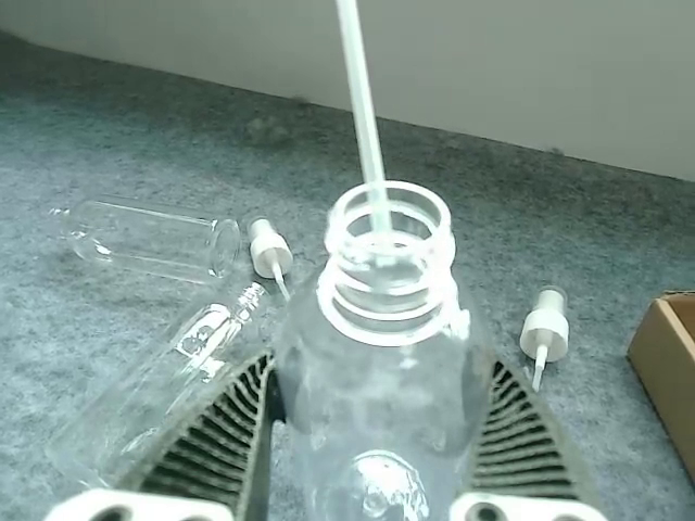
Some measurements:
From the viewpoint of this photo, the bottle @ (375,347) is 4 inches away.
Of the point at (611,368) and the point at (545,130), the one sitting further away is the point at (545,130).
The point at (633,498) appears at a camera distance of 8 inches.
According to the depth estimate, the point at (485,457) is 4 inches from the camera.
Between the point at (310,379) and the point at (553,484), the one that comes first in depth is the point at (553,484).
